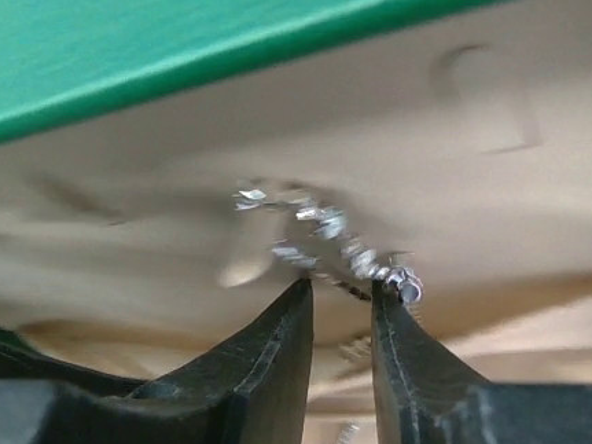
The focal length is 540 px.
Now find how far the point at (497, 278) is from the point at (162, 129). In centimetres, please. They're about 8.7 centimetres apart.
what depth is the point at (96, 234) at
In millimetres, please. Approximately 120 millimetres.
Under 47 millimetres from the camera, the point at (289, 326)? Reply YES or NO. NO
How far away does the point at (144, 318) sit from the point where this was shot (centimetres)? Approximately 17.8 centimetres.
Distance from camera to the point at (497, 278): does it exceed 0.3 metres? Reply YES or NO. NO
